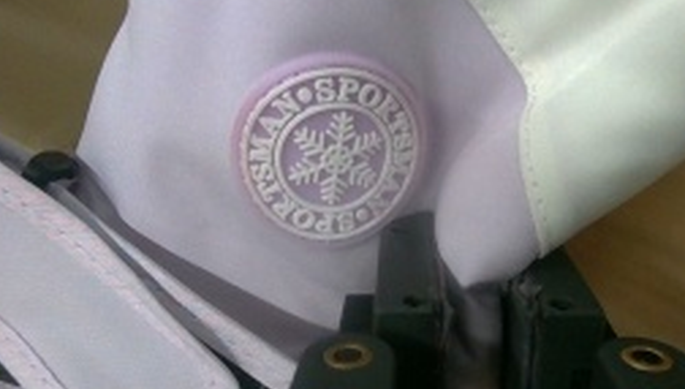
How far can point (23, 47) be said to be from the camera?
242mm

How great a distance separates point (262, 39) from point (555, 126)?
0.04 m

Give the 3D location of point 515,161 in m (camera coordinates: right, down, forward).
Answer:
(0.025, -0.005, 0.084)

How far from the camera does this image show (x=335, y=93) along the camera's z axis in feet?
0.29

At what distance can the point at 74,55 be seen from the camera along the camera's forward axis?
0.824 feet

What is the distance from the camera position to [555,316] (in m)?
0.07

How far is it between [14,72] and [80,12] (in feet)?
0.11

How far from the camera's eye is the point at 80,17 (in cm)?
24.6

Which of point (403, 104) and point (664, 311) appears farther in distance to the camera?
point (664, 311)

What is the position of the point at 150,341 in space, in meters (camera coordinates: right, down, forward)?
(-0.031, 0.024, 0.098)

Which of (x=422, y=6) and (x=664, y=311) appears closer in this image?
(x=422, y=6)

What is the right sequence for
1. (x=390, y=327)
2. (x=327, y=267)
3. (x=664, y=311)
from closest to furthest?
1. (x=390, y=327)
2. (x=327, y=267)
3. (x=664, y=311)

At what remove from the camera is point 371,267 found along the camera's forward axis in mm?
99

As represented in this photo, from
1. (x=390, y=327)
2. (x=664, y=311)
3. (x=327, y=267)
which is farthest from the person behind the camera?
(x=664, y=311)

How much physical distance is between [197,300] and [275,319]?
14mm

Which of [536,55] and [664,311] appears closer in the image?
[536,55]

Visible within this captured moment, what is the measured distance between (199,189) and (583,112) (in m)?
0.06

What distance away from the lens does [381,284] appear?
0.08 metres

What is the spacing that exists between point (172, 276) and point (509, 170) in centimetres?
5.8

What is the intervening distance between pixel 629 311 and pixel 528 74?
0.290ft

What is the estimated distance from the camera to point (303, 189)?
3.74 inches

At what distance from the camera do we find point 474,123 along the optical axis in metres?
0.09

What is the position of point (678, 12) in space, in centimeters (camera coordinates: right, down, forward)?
(4.3, -2.3, 7.2)
